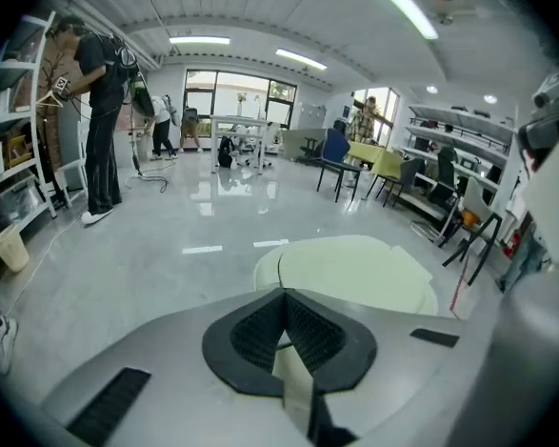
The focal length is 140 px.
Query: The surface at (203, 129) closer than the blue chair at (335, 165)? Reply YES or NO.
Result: NO
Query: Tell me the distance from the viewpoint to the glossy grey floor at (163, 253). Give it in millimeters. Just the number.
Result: 616
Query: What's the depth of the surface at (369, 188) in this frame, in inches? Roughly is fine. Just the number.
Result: 79
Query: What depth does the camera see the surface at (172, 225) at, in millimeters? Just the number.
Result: 814
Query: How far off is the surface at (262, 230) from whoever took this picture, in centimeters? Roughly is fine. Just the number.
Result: 93
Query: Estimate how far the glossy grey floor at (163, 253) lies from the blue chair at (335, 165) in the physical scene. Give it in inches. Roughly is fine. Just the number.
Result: 67
